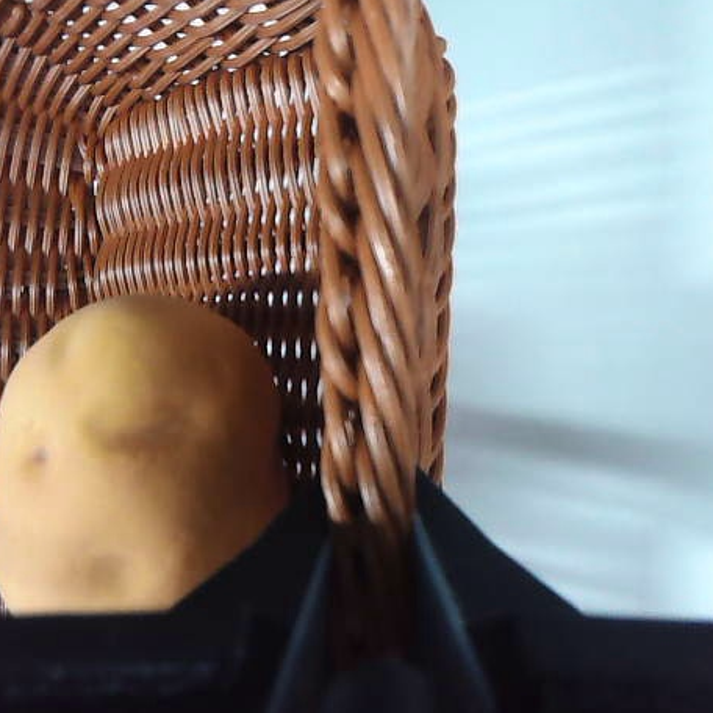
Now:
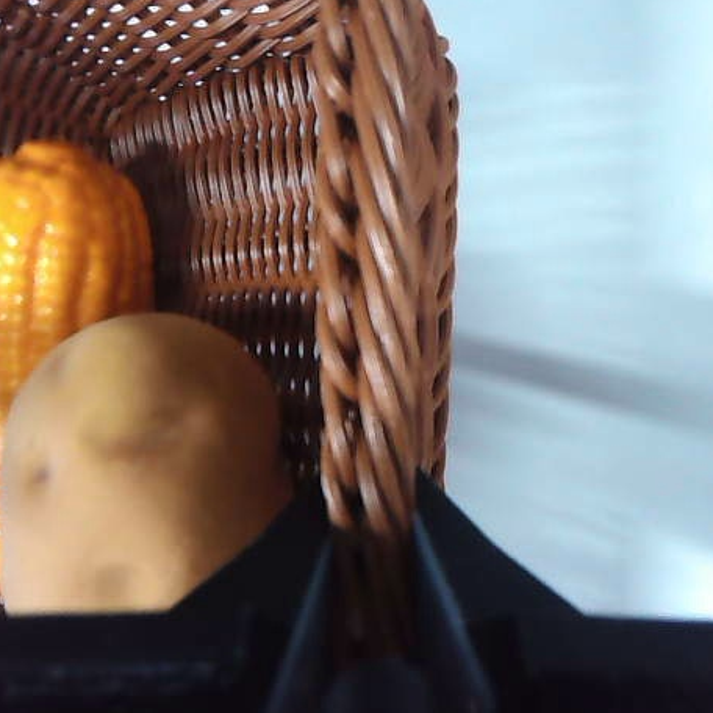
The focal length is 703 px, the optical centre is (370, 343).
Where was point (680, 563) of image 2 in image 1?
hidden
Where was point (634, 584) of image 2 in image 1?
hidden
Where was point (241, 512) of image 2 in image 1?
moved
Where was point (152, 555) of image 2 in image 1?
moved
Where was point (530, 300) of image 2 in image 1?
hidden
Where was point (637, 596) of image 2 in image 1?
hidden
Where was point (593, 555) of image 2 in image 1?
hidden
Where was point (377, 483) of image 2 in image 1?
moved
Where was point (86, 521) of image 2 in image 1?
moved
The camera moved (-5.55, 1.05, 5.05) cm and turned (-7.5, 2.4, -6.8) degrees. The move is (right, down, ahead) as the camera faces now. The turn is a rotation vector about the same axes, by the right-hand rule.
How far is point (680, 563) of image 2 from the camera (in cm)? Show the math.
In image 1: hidden, so can't triangulate
Estimated depth ≈ 19.4 cm
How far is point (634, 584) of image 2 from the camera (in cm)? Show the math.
In image 1: hidden, so can't triangulate
Estimated depth ≈ 20.2 cm
